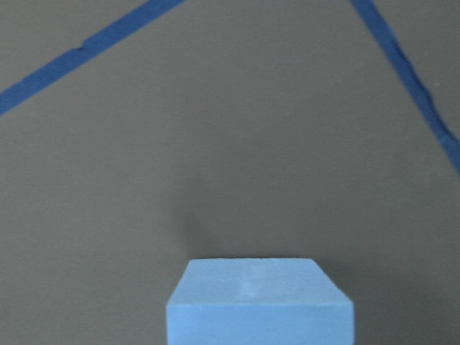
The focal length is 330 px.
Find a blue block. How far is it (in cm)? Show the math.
Position in the image: (227, 301)
Edges: (168, 301), (351, 301)
Size in pixels = 351 - 168 = 183 px
Actual size ~ 6.5 cm
Distance from the camera = focal length * actual size / size in pixels = 330 * 6.5 / 183 = 11.7 cm
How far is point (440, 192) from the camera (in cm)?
17.8
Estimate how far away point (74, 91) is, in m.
0.174
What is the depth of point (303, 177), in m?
0.176
